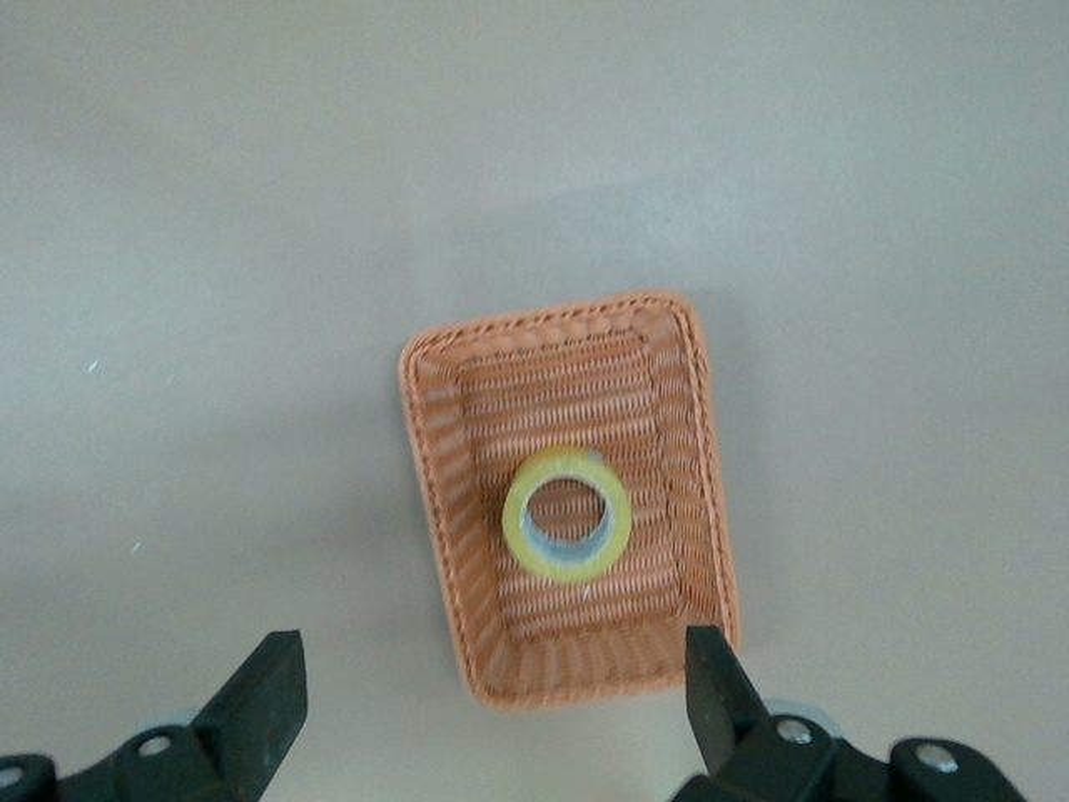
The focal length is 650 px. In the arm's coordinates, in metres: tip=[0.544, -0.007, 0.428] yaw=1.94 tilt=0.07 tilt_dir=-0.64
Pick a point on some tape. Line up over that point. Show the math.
Tape: pixel (562, 560)
Spot straight below the gripper: (551, 398)
Offset right in the image ≈ 0.008 m
Offset up in the image ≈ -0.142 m
Image right, in the arm's axes = (cos(yaw), sin(yaw)) = (cos(1.94), sin(1.94)) = (-0.361, 0.933)
Image up, in the arm's axes = (-sin(yaw), cos(yaw)) = (-0.933, -0.361)
Move = offset right × image right + offset up × image up = 0.008 × (-0.361, 0.933) + (-0.142) × (-0.933, -0.361) = (0.130, 0.059) m
Target = tip + move = (0.544, -0.007) + (0.130, 0.059) = (0.674, 0.052) m
Length of the move = √(0.130² + 0.059²) = 0.143 m
Already lined up (within 0.02 m)? 0.143 ≥ 0.02, so no
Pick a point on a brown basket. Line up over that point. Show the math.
Brown basket: pixel (607, 375)
Spot straight below the gripper: (551, 398)
Offset right in the image ≈ 0.049 m
Offset up in the image ≈ 0.020 m
Image right, in the arm's axes = (cos(yaw), sin(yaw)) = (cos(1.94), sin(1.94)) = (-0.361, 0.933)
Image up, in the arm's axes = (-sin(yaw), cos(yaw)) = (-0.933, -0.361)
Move = offset right × image right + offset up × image up = 0.049 × (-0.361, 0.933) + 0.020 × (-0.933, -0.361) = (-0.036, 0.038) m
Target = tip + move = (0.544, -0.007) + (-0.036, 0.038) = (0.508, 0.031) m
Length of the move = √((-0.036)² + 0.038²) = 0.052 m
Already lined up (within 0.02 m)? 0.052 ≥ 0.02, so no
